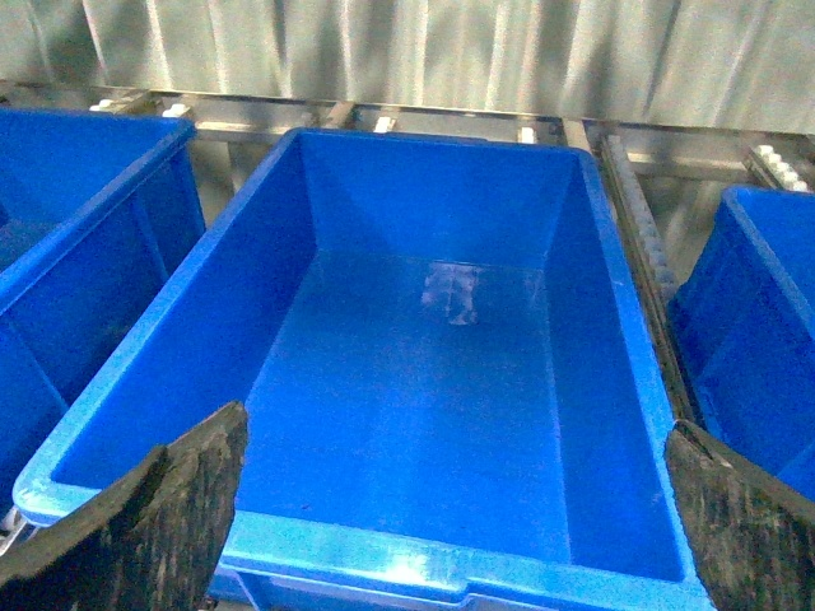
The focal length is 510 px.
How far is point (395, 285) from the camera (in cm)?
66.0
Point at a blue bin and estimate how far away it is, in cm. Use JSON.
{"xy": [414, 306], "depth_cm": 63.0}
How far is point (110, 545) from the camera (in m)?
0.067
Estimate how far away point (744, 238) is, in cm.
46.4
